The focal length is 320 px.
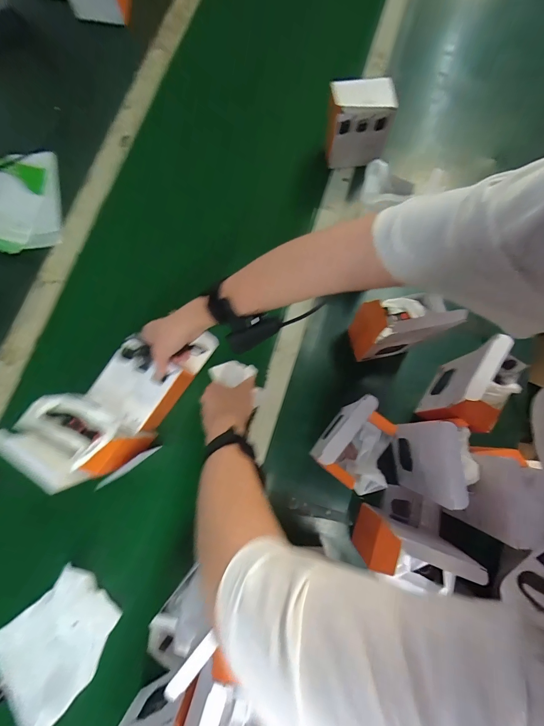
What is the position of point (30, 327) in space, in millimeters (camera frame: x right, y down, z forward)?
(-414, -60, 582)

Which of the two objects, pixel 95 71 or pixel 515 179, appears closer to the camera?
pixel 515 179

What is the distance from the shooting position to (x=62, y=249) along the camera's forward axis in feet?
2.014

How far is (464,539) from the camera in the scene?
0.400m

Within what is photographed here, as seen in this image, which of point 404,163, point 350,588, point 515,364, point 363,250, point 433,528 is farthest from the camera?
point 404,163

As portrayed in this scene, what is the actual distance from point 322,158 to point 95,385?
1.854 ft

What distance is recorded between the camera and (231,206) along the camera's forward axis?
81.7cm

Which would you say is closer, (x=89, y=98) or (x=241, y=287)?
(x=241, y=287)

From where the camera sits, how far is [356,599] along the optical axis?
0.143 meters

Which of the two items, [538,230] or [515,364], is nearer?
[538,230]

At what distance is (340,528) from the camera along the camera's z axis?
509mm

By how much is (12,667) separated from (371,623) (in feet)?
1.998

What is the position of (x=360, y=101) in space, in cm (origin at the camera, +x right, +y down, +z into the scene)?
(14.7, -42.2, 52.2)

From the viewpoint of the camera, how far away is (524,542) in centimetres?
31.8

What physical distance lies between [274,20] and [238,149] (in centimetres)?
31.0

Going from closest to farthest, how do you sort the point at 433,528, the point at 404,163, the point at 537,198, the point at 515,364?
the point at 537,198
the point at 515,364
the point at 433,528
the point at 404,163

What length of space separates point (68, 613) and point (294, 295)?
0.539m

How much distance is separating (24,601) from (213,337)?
0.534m

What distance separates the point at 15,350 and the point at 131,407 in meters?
0.264

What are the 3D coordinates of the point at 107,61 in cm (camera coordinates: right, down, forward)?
(-36.2, -67.2, 76.0)

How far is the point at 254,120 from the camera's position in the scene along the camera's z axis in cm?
59.1

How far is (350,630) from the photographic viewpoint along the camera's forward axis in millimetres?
132

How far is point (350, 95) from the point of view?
20.59 inches
